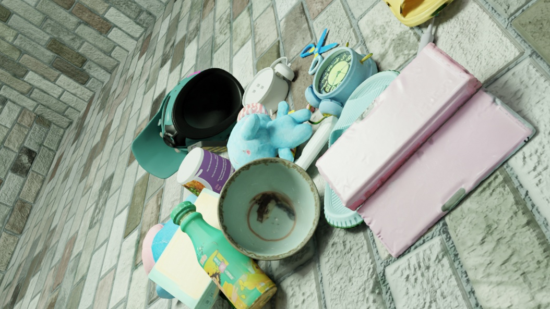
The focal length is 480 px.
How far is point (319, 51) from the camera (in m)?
1.038
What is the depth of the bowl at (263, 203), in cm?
77.0
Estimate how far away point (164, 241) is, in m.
0.967
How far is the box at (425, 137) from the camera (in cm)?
61.2
